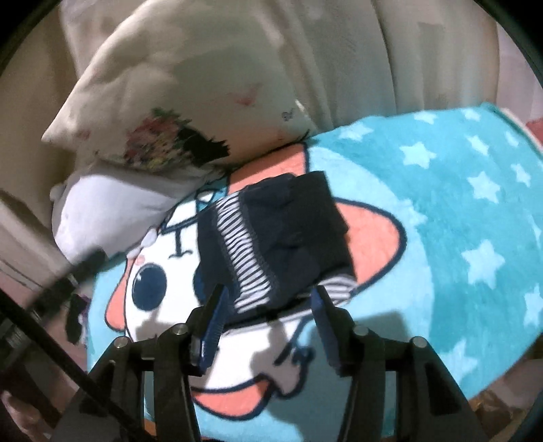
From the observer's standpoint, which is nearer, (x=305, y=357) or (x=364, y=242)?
(x=305, y=357)

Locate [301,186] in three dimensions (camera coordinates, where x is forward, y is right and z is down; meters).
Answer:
(0.196, 0.032, -0.046)

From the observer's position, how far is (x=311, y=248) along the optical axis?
0.18 m

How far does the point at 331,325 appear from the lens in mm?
79

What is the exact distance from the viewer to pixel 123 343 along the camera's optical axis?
2.43 inches

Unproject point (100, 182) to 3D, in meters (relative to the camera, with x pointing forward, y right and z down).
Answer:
(0.263, -0.286, -0.089)

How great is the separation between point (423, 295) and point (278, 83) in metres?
0.28

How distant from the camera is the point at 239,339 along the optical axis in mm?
197

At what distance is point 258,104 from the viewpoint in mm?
221

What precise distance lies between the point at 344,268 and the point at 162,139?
0.26m

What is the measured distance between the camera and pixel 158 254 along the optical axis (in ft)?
1.07

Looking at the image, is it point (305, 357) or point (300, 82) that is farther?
point (300, 82)

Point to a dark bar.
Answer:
(61, 286)

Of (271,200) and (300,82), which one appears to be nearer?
(271,200)

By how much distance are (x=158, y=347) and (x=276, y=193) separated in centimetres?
17.0

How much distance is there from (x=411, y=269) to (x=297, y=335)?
0.415 ft

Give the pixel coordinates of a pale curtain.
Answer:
(390, 61)

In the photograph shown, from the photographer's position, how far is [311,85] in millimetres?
249

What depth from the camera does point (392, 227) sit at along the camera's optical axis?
0.19 meters
